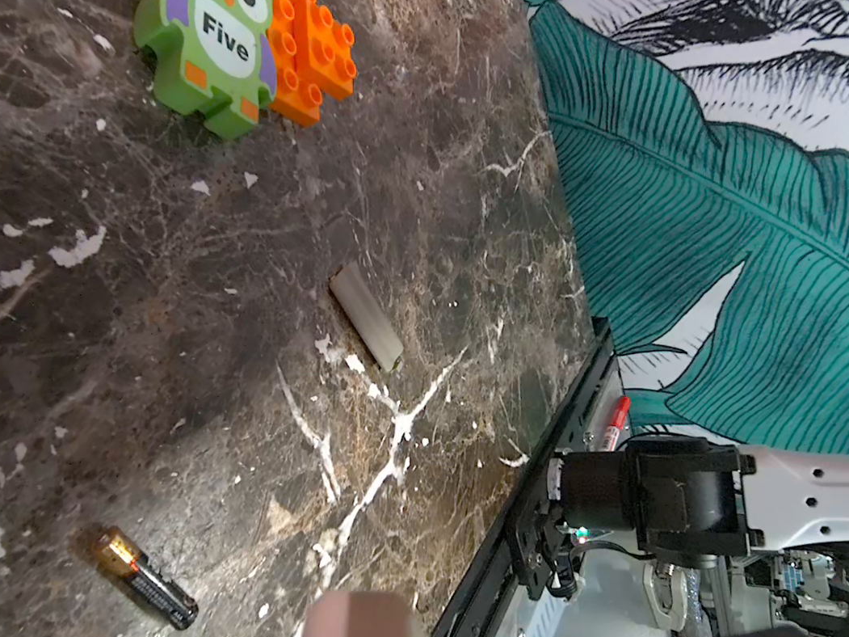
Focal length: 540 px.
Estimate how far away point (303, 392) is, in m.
0.257
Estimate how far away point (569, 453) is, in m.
0.476
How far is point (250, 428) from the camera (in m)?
0.231
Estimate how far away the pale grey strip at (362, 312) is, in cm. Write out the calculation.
Actual span ≈ 6.0 cm
Edges: (337, 270), (395, 368)
Span in pixels = √((395 - 337)² + (368 - 270)²) = 114 px
Depth = focal length × actual span / span in pixels = 540 × 6.0 / 114 = 28.4 cm
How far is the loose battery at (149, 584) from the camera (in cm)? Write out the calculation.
Actual span ≈ 4.4 cm
Edges: (99, 537), (191, 624)
Span in pixels = √((191 - 99)² + (624 - 537)²) = 127 px
Depth = focal length × actual span / span in pixels = 540 × 4.4 / 127 = 18.7 cm
